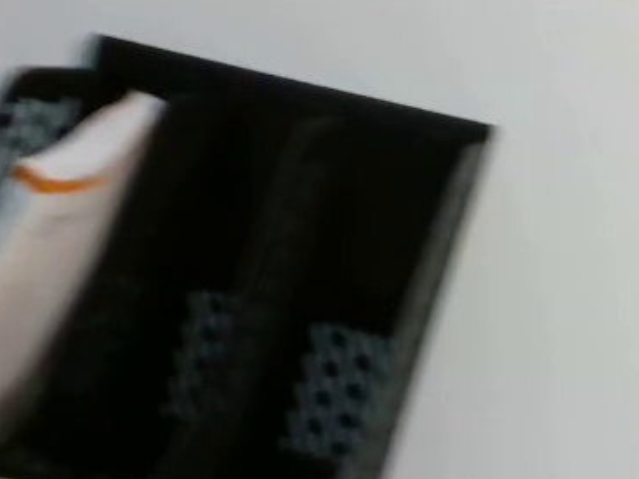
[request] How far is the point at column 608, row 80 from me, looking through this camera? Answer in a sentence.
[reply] The point at column 608, row 80 has a depth from the camera of 21.2 inches.
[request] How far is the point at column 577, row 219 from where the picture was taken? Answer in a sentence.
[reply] The range from the camera to the point at column 577, row 219 is 21.5 inches.
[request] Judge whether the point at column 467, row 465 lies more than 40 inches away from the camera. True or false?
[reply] False.
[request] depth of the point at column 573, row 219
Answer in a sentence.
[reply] Measured from the camera, the point at column 573, row 219 is 21.5 inches away.
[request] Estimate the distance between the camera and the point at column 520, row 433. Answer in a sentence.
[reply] The point at column 520, row 433 appears at a camera distance of 22.1 inches.
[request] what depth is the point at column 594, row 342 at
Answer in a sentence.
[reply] The point at column 594, row 342 sits 21.6 inches from the camera.
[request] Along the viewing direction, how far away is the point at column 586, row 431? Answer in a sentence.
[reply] The distance from the camera to the point at column 586, row 431 is 21.7 inches.
